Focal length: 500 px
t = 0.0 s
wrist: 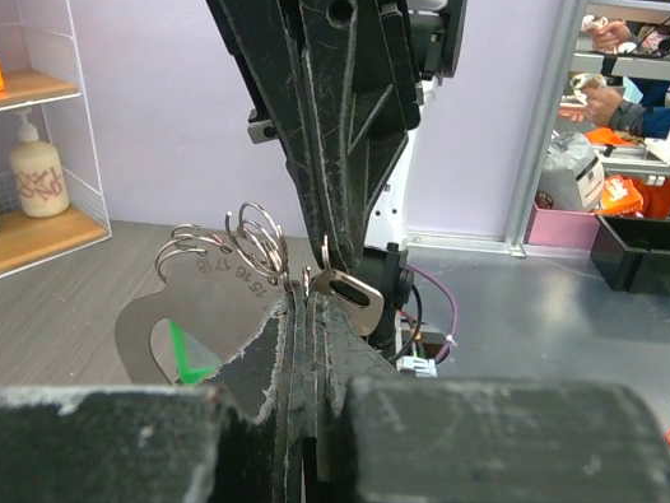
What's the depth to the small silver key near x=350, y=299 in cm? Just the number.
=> 16.0
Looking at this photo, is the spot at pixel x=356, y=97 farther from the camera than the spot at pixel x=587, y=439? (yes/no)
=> yes
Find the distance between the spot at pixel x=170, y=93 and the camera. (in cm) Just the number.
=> 79.7
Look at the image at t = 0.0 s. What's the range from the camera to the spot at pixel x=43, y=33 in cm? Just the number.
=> 76.8
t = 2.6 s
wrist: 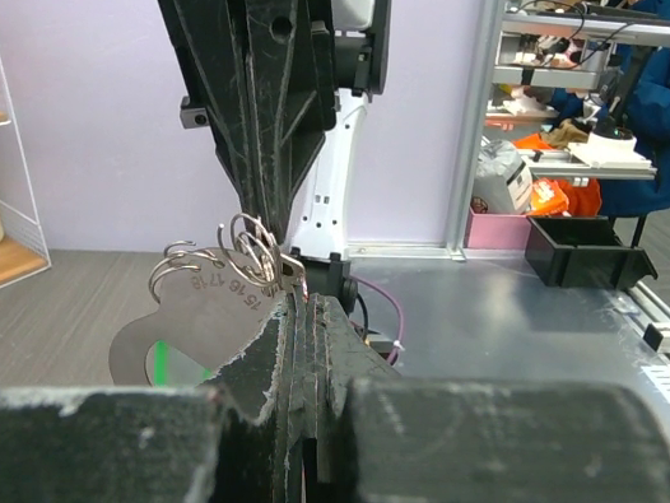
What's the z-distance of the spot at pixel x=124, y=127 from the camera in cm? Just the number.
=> 79.3
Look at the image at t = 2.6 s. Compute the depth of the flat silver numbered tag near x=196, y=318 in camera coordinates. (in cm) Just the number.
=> 16.2
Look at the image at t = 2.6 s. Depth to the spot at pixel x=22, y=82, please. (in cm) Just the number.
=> 75.0
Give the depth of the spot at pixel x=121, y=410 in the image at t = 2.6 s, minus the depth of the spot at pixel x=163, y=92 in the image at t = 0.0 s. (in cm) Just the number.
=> -76.3
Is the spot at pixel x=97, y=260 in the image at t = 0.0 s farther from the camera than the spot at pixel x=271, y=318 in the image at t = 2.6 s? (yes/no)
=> yes
